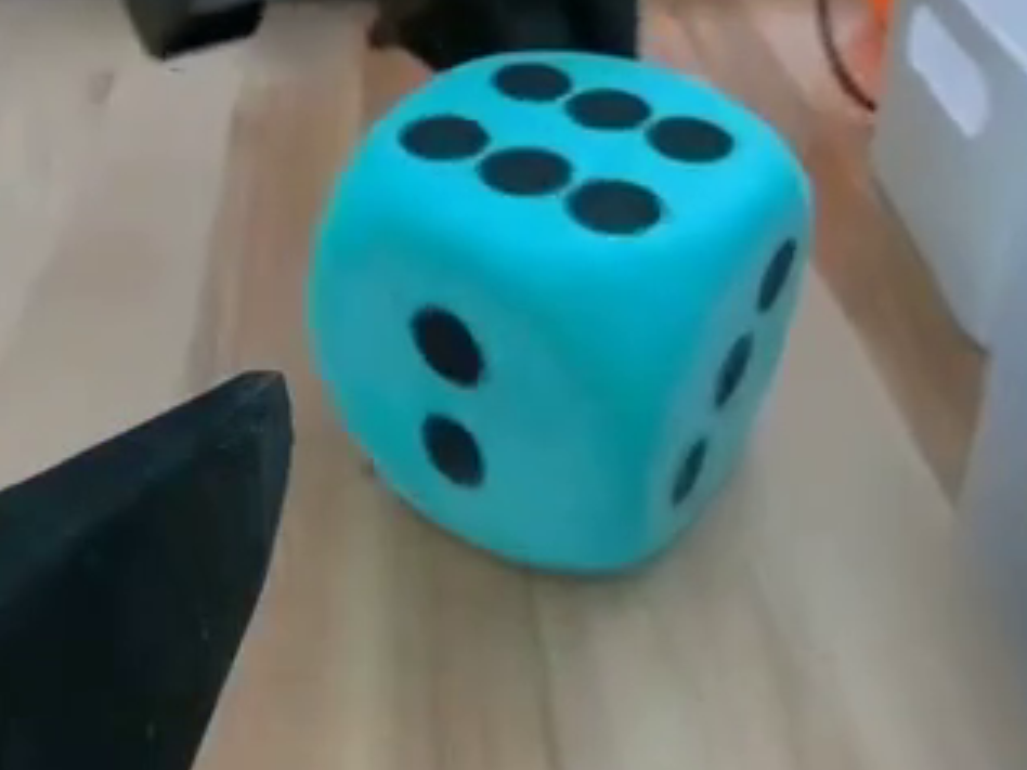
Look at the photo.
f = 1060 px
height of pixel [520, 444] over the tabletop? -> 4.6 centimeters.
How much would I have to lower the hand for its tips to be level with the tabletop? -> 10.7 centimeters.
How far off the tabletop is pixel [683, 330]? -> 7.3 centimeters.
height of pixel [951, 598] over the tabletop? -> 0.0 centimeters.
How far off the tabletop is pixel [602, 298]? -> 8.1 centimeters.
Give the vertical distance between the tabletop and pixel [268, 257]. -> 0.0 centimeters.
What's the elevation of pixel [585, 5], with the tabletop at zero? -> 7.9 centimeters.
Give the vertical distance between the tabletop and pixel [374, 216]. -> 8.1 centimeters.
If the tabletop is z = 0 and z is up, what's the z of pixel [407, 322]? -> 6.3 centimeters.
